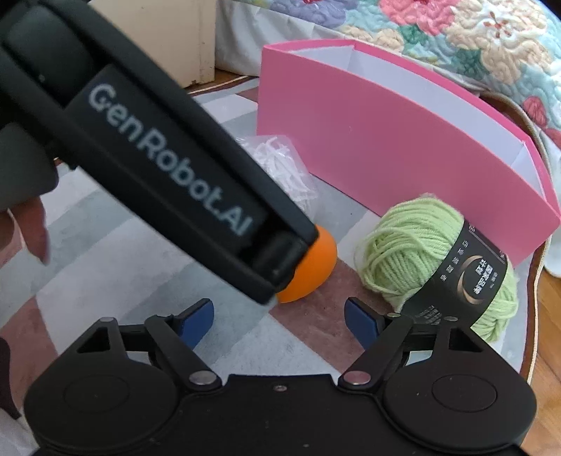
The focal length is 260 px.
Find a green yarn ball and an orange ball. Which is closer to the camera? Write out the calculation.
Green yarn ball: pixel (416, 235), depth ≈ 13.5 cm
Orange ball: pixel (316, 266), depth ≈ 16.1 cm
Depths: 13.5 < 16.1
Answer: green yarn ball
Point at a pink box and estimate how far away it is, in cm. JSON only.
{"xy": [378, 125], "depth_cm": 16.9}
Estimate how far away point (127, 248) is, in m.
0.184
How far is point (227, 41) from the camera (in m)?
0.367
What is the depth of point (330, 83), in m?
0.170
